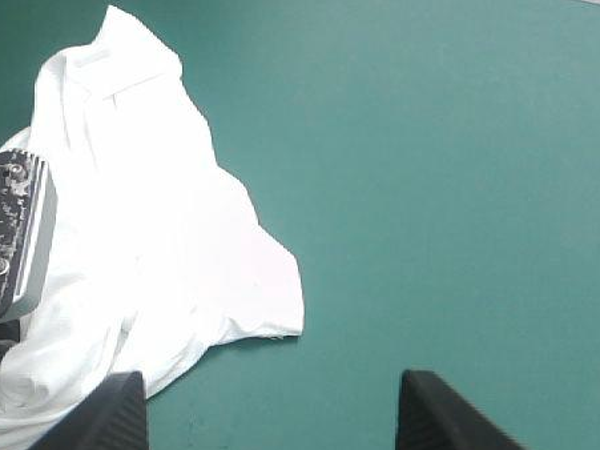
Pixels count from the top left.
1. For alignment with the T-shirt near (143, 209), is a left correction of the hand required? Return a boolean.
true
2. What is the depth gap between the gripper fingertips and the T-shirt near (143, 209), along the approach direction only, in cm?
33.7 centimeters in the pointing direction.
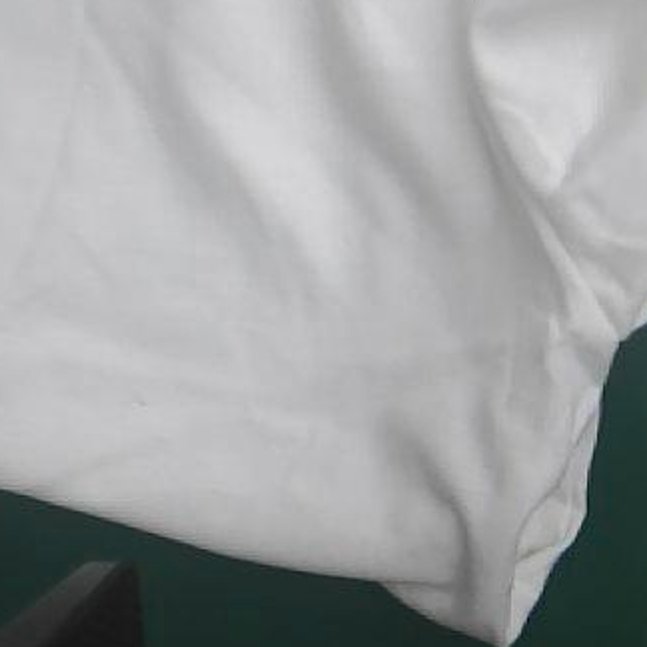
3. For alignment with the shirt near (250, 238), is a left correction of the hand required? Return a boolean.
true
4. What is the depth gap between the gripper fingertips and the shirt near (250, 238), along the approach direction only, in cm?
13.2 centimeters in the pointing direction.
